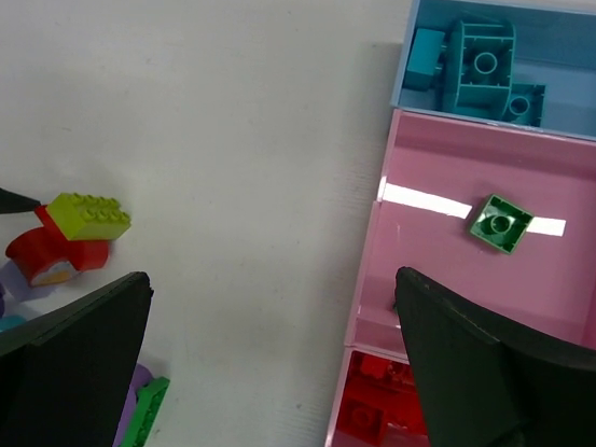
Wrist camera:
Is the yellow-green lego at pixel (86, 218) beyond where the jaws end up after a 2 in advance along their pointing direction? Yes
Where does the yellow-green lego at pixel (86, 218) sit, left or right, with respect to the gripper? Left
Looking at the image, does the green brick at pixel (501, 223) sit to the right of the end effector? Yes
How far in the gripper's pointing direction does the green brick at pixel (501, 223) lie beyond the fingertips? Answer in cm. ~10.9 cm
